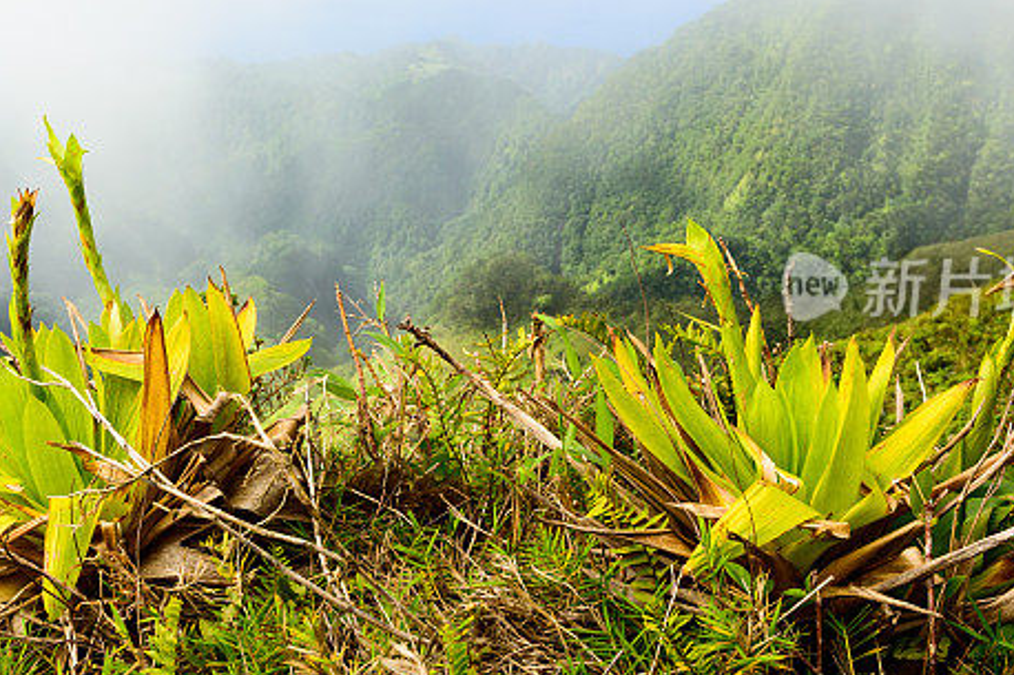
Q: Could you estimate how far the green plant at pixel (793, 445) is from the camera?
(a) 114.0 cm
(b) 57.8 cm
(c) 443.7 cm
(d) 224.9 cm
A: a
